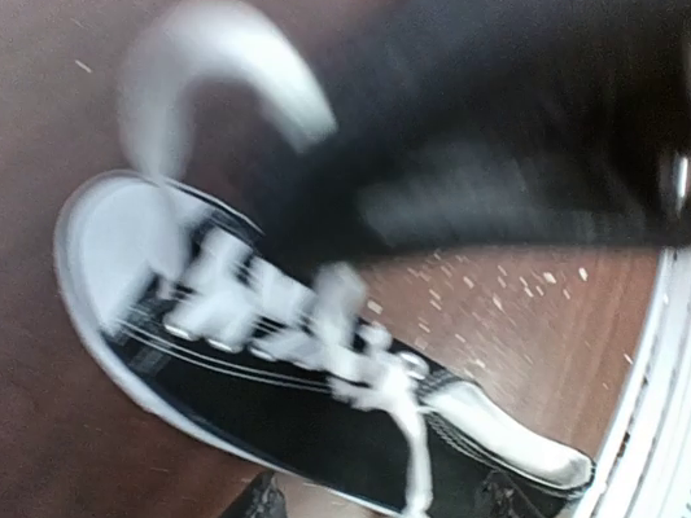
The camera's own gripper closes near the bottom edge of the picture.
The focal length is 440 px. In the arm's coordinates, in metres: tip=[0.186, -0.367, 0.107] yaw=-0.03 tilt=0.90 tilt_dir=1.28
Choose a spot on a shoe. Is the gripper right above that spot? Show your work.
Shoe: at (263, 365)
Going straight down, the gripper lands at: (322, 478)
Error right in the image: about -0.026 m
Error up in the image: about 0.043 m
Image right, in the arm's axes = (cos(yaw), sin(yaw)) = (cos(-0.03), sin(-0.03)) = (1.000, -0.030)
Image up, in the arm's axes = (-sin(yaw), cos(yaw)) = (0.030, 1.000)
Move = error right * image right + error up * image up = -0.026 * (1.000, -0.030) + 0.043 * (0.030, 1.000) = (-0.025, 0.044) m
Goal = tip + move = (0.186, -0.367) + (-0.025, 0.044) = (0.161, -0.323) m
Length of the move = sqrt((-0.025)^2 + 0.044^2) = 0.051 m
Lined up (within 0.02 m)? 0.051 >= 0.02, so no
